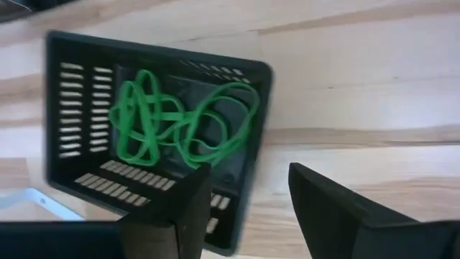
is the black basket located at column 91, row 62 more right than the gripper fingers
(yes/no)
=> no
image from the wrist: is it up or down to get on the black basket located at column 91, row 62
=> up
